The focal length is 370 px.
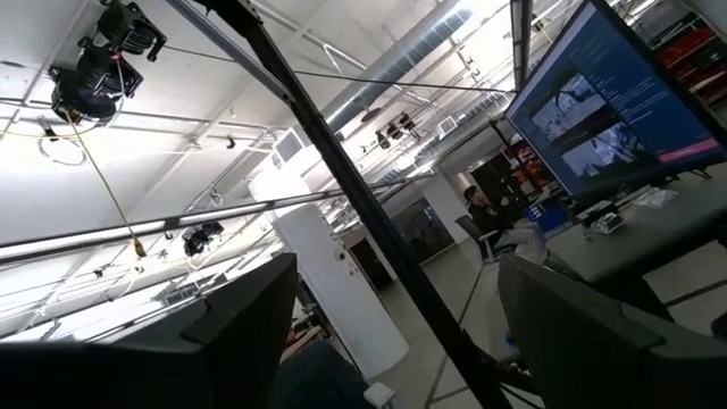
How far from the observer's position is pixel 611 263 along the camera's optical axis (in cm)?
92.0

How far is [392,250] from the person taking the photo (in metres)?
0.65

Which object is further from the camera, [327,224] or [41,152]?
[327,224]

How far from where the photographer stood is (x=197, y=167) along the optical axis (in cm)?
376.5

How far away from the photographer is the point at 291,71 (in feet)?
2.31

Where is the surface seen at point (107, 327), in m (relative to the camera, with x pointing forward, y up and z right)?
(4.591, -1.533, -3.216)

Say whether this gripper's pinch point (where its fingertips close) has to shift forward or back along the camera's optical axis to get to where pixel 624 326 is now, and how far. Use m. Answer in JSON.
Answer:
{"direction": "back", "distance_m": 0.045}

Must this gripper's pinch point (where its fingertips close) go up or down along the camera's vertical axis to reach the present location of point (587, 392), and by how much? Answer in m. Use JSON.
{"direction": "down", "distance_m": 0.017}

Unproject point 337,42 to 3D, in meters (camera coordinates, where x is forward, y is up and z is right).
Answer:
(3.397, 1.507, -0.235)

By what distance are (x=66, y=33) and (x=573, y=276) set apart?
8.449 ft

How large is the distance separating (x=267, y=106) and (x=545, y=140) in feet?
9.66

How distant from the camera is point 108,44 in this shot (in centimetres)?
195.4

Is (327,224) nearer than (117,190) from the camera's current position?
No

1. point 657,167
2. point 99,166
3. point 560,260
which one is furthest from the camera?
point 99,166

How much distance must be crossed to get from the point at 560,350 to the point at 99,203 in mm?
4030

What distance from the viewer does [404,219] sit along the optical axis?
5211mm

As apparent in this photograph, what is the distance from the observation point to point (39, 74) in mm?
2027

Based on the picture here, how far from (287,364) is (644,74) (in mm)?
1767

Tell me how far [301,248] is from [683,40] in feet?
18.18

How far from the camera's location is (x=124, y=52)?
2.11m

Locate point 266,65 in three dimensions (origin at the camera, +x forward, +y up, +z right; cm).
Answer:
(71.0, 27.1, -18.7)

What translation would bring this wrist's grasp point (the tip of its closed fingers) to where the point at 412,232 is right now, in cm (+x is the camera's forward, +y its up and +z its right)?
(504.2, -35.2, 68.0)

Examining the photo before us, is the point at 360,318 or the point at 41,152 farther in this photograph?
the point at 360,318

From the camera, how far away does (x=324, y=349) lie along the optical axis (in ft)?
6.08

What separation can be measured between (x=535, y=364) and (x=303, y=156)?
161.23 inches

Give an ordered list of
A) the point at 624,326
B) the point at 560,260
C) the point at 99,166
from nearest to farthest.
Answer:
the point at 624,326 < the point at 560,260 < the point at 99,166

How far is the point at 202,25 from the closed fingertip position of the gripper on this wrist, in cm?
62.9
